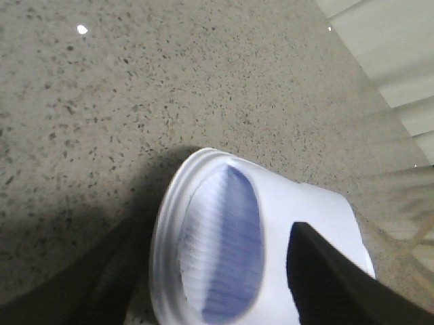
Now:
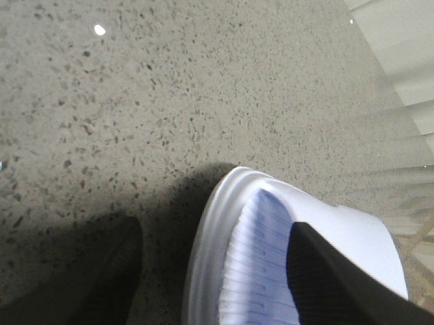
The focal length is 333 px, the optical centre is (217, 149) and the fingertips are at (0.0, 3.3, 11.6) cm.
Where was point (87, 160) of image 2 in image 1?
[69, 134]
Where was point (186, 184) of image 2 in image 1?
[161, 162]
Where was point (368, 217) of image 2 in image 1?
[331, 193]
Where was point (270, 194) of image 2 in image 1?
[233, 167]
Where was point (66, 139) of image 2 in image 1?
[51, 116]
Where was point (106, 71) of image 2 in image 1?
[87, 63]
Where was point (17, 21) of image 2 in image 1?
[12, 20]
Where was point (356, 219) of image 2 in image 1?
[318, 194]
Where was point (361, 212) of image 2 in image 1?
[324, 189]
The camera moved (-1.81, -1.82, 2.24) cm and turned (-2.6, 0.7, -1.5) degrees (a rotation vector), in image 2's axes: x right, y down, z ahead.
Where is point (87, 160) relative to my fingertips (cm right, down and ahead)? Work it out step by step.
Match in image 1: (69, 134)
Lens distortion: small
Without the rotation = (69, 134) rotated by (2.6, -0.7, 1.5) degrees = (64, 115)
Disparity in y = 115 - 160 = -45 px
Pixels from centre = 115 - 149 = -34 px
Depth = (focal length · move down - pixels from centre · move ahead) / disparity = (333 · (-1.82) - (-34) · 2.24) / (-45) = (-606.06 - (-76.16)) / (-45) = -529.9 / (-45) = 11.8 cm
Right of the camera = (x - centre x) · depth / focal length = (87 - 217) · 11.8 / 333 = -4.6 cm
Down from the camera = (y - centre y) · depth / focal length = (160 - 149) · 11.8 / 333 = 0.4 cm
Offset = (right, down, depth) - fingertips = (-4.6, 0.4, 11.8) - (0.0, 3.3, 11.6) = (-4.6, -2.9, 0.2) cm
If I closed now, would that point be between the fingertips? no
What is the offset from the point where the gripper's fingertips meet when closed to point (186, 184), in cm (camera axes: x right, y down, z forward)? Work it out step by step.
Match in image 1: (161, 162)
Lens distortion: small
Without the rotation = (161, 162) rotated by (2.6, -0.7, 1.5) degrees = (157, 145)
Disparity in y = 145 - 184 = -39 px
Pixels from centre = 145 - 149 = -4 px
Depth = (focal length · move down - pixels from centre · move ahead) / disparity = (333 · (-1.82) - (-4) · 2.24) / (-39) = (-606.06 - (-8.96)) / (-39) = -597.1 / (-39) = 15.3 cm
Right of the camera = (x - centre x) · depth / focal length = (186 - 217) · 15.3 / 333 = -1.4 cm
Down from the camera = (y - centre y) · depth / focal length = (184 - 149) · 15.3 / 333 = 1.6 cm
Offset = (right, down, depth) - fingertips = (-1.4, 1.6, 15.3) - (0.0, 3.3, 11.6) = (-1.4, -1.7, 3.7) cm
If I closed now, would that point be between the fingertips? no
